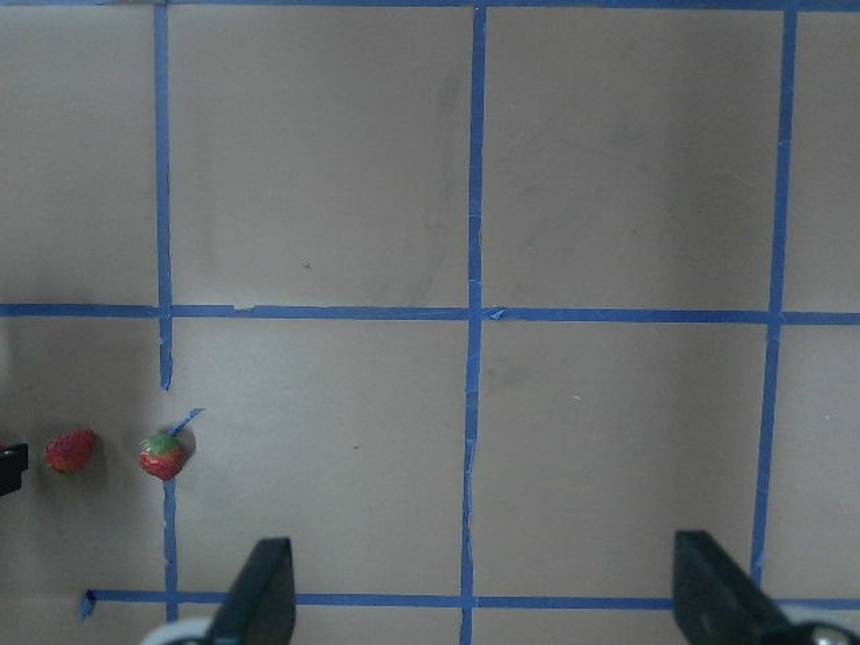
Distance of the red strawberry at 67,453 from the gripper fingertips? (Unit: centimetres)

43.0

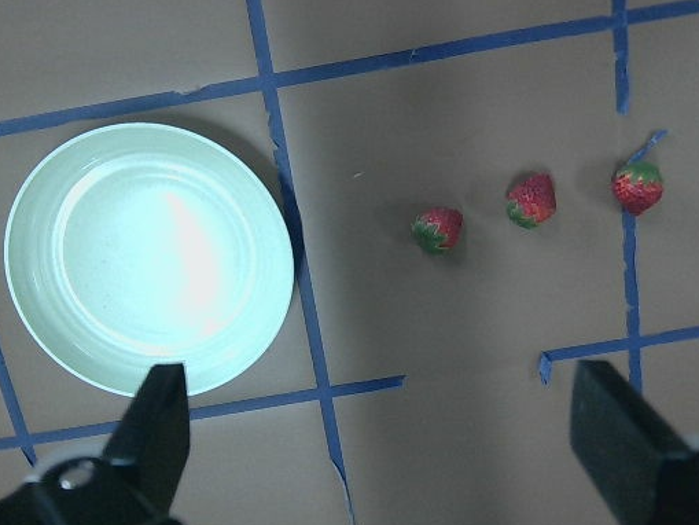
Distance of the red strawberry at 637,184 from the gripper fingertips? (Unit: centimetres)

33.8

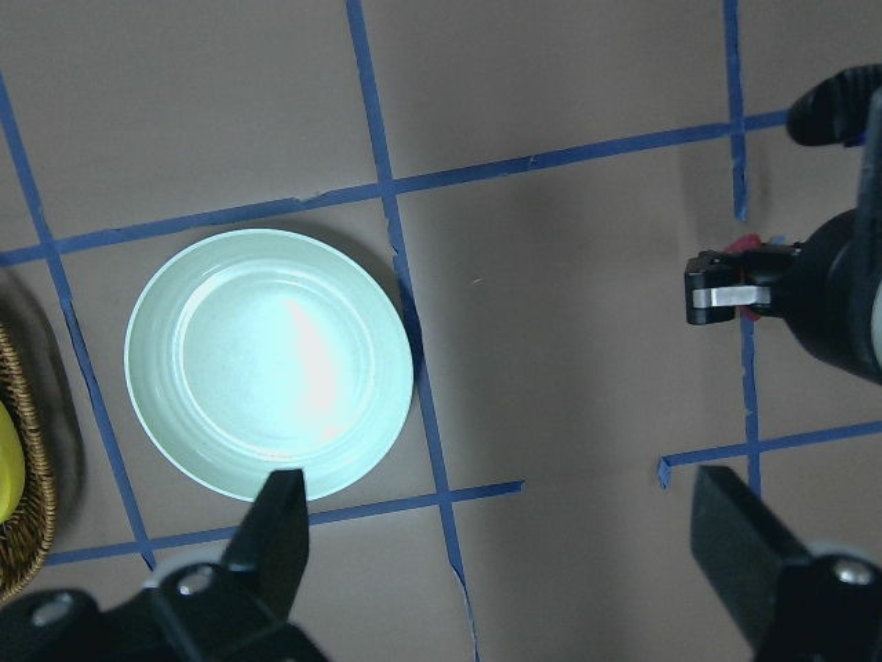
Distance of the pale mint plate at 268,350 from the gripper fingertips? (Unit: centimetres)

33.4

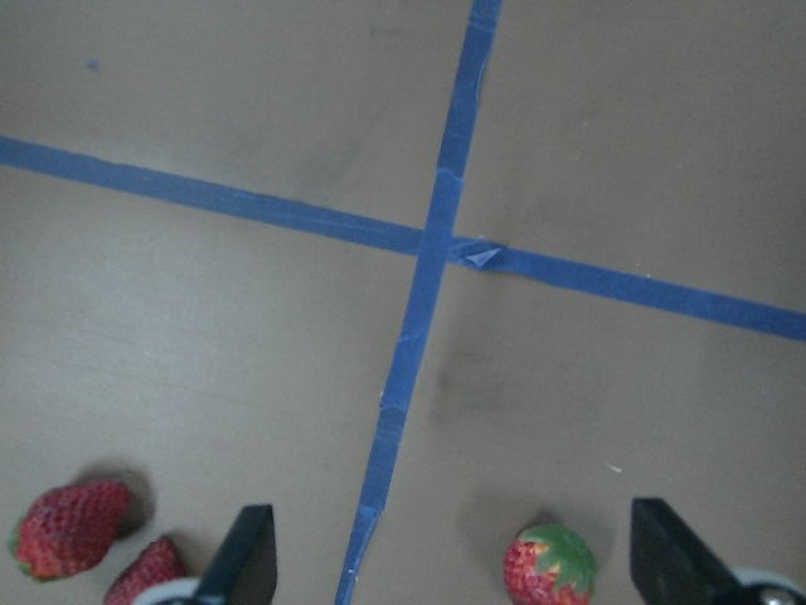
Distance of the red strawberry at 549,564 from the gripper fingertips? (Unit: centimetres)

5.8

